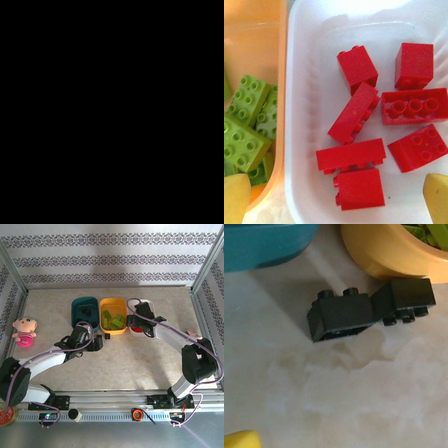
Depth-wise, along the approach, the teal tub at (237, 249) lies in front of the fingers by 2.3 inches.
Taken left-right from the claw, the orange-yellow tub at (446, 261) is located 1.6 inches to the right.
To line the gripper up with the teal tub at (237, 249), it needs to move 2.4 inches to the left.
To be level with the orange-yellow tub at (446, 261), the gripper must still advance 3.1 inches.
